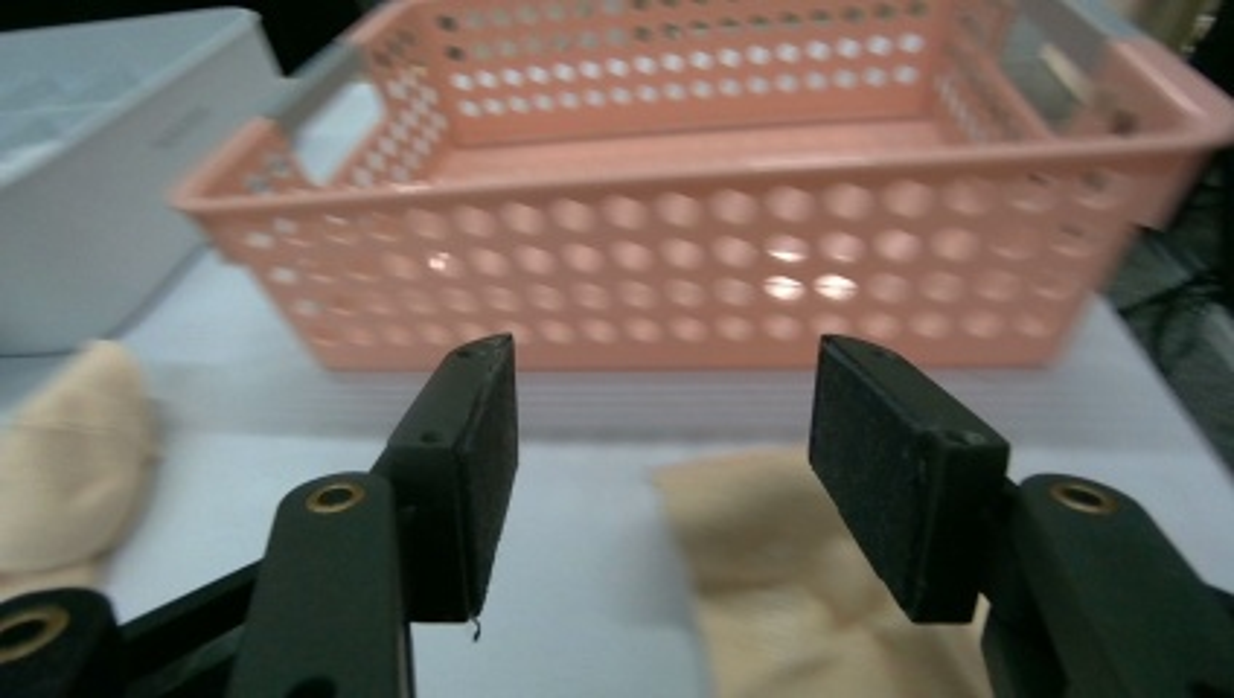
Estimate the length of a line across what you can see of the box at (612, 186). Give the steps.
Real span ≈ 28.6 cm
Edge pixels: (181, 186), (1183, 186)
Apparent span = 1183 − 181 = 1002 px
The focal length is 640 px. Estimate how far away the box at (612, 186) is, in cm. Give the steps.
Distance = focal length × real span ÷ apparent span = 640 × 28.6 ÷ 1002 = 18.3 cm
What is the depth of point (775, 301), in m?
0.20
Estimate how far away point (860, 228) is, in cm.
17.2
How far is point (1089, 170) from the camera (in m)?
0.15
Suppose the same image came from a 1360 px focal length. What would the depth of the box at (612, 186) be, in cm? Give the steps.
Distance = focal length × real span ÷ apparent span = 1360 × 28.6 ÷ 1002 = 38.8 cm
